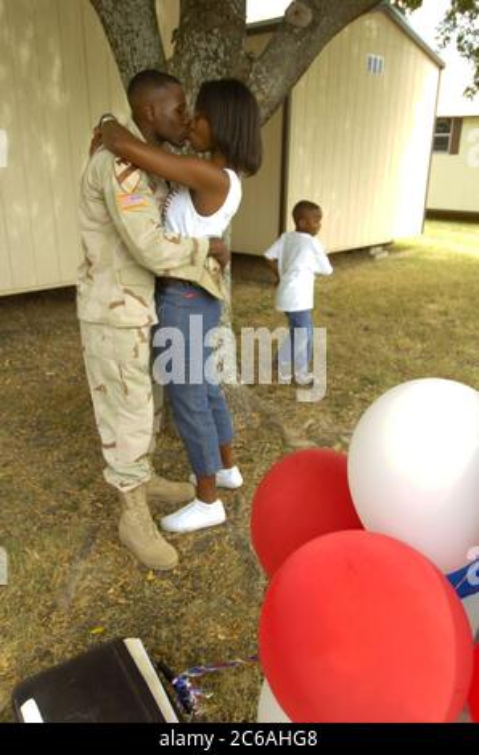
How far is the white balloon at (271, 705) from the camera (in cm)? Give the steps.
Edge pixels: (263, 680), (289, 722)
Real size ≈ 10.4 cm
Size in pixels = √((289 - 263)² + (722 - 680)²) = 49 px
Focal length ≈ 580 px
Depth = focal length × real size / size in pixels = 580 × 10.4 / 49 = 123.1 cm
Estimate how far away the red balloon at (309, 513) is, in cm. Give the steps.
Edge pixels: (250, 532), (347, 479)
Real size ≈ 25.2 cm
Size in pixels = √((347 - 250)² + (532 - 479)²) = 111 px
Depth = focal length × real size / size in pixels = 580 × 25.2 / 111 = 131.7 cm
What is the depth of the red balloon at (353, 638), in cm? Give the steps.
Edge pixels: (258, 633), (472, 633)
Real size ≈ 32.4 cm
Size in pixels = 472 - 258 = 214 px
Depth = focal length × real size / size in pixels = 580 × 32.4 / 214 = 87.8 cm
